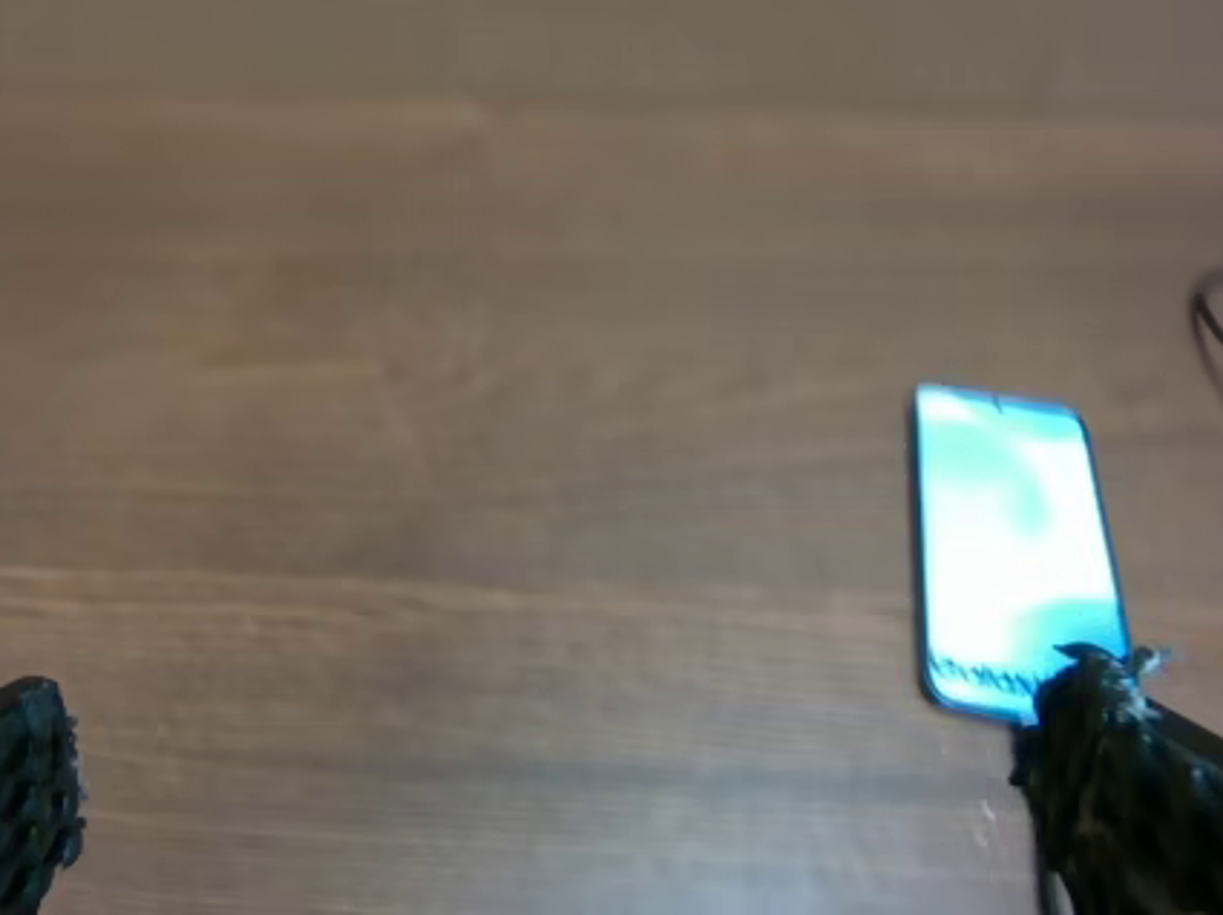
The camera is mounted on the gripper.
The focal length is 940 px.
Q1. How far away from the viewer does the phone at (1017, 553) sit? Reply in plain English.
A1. The depth of the phone at (1017, 553) is 37.7cm.

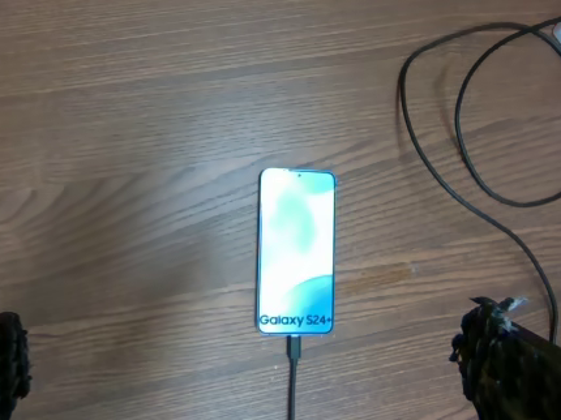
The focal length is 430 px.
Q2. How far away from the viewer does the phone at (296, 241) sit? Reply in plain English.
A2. The depth of the phone at (296, 241) is 41.2cm.

